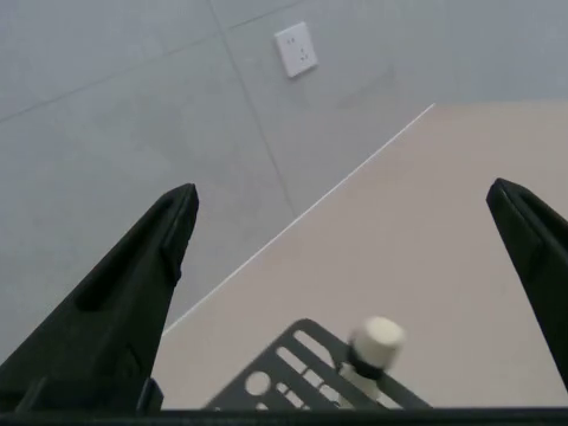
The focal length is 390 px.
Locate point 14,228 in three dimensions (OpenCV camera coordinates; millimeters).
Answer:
(-334, 20, 507)

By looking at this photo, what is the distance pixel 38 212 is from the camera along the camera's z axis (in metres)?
0.52

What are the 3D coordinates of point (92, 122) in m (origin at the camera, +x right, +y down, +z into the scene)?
(-0.261, -0.124, 0.552)

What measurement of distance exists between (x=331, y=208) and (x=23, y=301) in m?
0.56

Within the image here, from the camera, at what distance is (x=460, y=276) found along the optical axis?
55.0 cm

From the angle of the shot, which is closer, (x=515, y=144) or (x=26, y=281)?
(x=26, y=281)

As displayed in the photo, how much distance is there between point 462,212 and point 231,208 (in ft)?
1.40

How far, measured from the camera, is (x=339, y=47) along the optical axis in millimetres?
865

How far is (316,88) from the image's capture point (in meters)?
0.83

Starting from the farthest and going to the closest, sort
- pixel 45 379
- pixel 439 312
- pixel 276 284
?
pixel 276 284
pixel 439 312
pixel 45 379

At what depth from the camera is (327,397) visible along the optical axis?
23.5 centimetres

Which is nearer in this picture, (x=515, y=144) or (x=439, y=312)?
(x=439, y=312)

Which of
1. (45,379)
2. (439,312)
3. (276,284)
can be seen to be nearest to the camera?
(45,379)

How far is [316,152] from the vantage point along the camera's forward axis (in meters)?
0.86

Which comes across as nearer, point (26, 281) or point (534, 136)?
point (26, 281)

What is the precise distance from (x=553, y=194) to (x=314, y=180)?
0.47 metres

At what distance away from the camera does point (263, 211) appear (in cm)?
77.5

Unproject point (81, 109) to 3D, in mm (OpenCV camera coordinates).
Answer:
(-270, -138, 540)

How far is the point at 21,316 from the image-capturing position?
52.5cm

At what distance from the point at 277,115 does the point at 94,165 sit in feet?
1.15

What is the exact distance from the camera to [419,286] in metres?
0.56

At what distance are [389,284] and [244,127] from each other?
0.38m

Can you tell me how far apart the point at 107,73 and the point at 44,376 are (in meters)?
0.57
